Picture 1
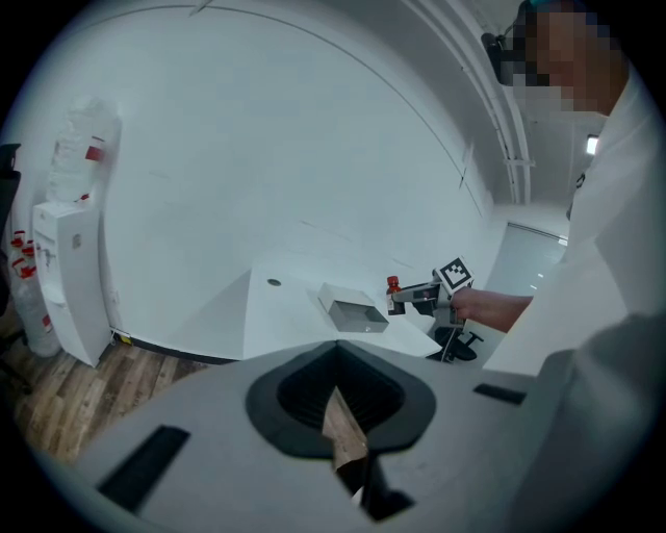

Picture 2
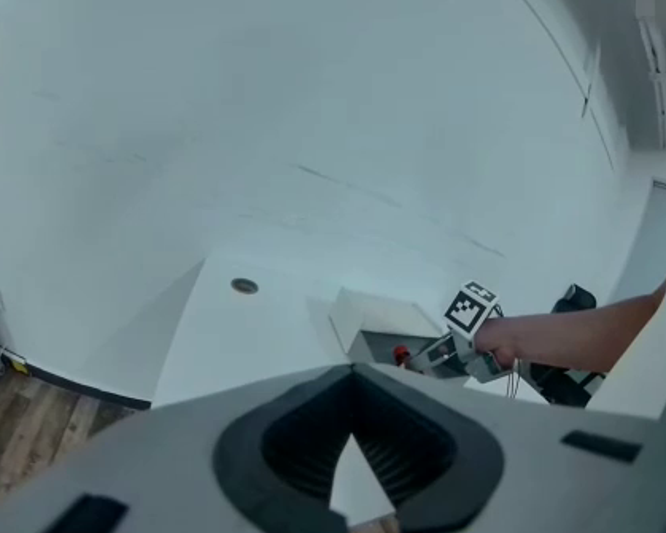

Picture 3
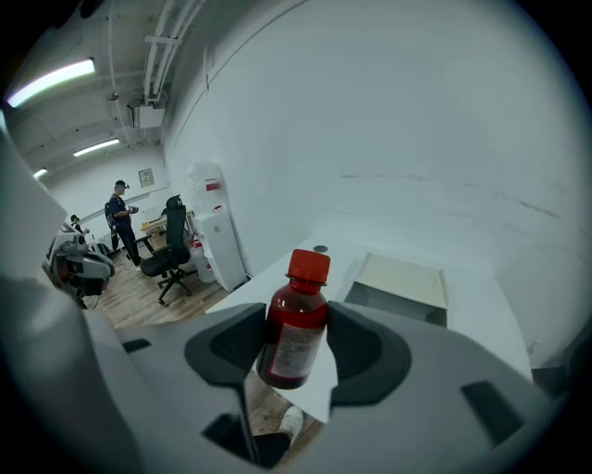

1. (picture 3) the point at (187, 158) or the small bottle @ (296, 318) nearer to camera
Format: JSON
{"answer": "small bottle @ (296, 318)"}
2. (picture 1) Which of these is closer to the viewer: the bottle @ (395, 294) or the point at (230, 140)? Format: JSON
{"answer": "bottle @ (395, 294)"}
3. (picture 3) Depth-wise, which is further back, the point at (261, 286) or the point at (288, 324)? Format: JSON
{"answer": "point at (261, 286)"}
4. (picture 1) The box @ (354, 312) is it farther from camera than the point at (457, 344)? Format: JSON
{"answer": false}
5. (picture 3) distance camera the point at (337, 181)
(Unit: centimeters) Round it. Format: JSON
{"answer_cm": 54}
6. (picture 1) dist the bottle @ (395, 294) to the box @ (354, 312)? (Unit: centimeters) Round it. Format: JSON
{"answer_cm": 36}
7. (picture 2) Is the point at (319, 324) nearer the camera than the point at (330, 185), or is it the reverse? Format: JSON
{"answer": "point at (319, 324)"}
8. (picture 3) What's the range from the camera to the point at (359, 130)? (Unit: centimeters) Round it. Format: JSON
{"answer_cm": 41}
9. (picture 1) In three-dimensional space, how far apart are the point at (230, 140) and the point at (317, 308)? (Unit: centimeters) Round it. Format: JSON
{"answer_cm": 80}
